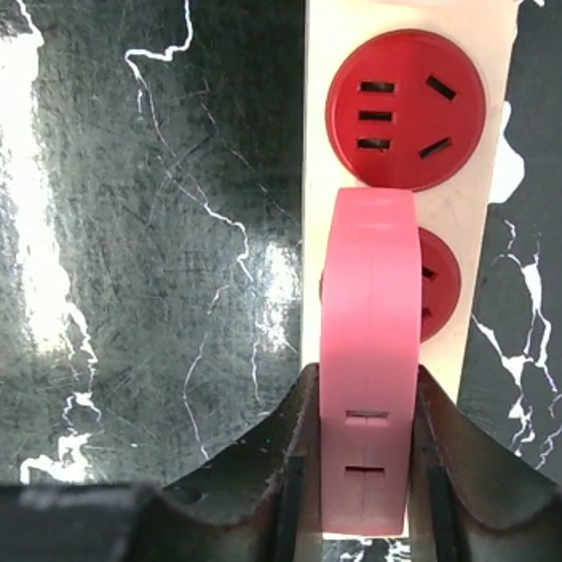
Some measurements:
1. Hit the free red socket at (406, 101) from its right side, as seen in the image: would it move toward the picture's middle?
Yes
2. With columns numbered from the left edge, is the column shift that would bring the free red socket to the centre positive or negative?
Negative
